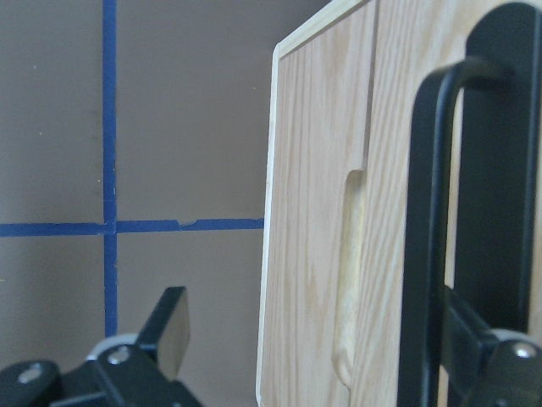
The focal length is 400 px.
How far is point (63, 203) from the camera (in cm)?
31.0
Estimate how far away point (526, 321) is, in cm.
12.5
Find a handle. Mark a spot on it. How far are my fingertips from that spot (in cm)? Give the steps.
Where the fingertips would meet: pixel (306, 298), depth ≈ 15.9 cm
Handle: pixel (423, 255), depth ≈ 12.7 cm
Ahead = object depth - fingertip depth = 12.7 - 15.9 = -3.2 cm
Right of the fingertips ≈ 3.5 cm
Down from the fingertips ≈ -2.1 cm
Straight-line distance = √(ahead² + right² + down²) = √((-3.2)² + 3.5² + (-2.1)²) = 5.2 cm
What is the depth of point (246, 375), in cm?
37.9
